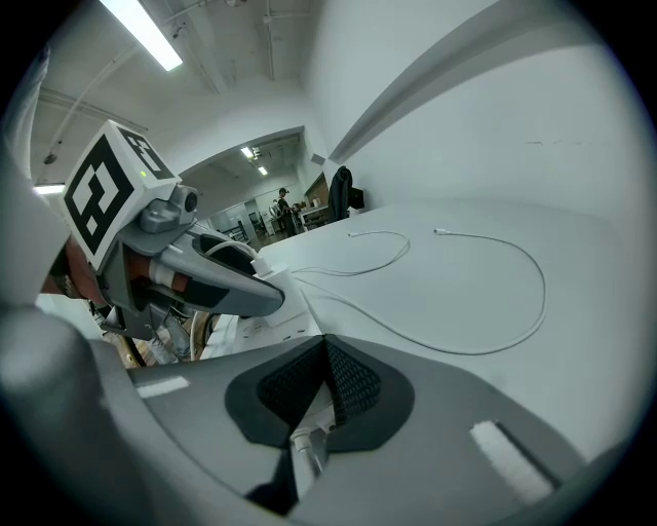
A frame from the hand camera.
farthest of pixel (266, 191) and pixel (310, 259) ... pixel (266, 191)
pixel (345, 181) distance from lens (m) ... 1.6
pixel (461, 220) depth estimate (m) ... 0.4
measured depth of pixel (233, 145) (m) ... 2.0
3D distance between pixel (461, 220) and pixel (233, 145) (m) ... 3.2
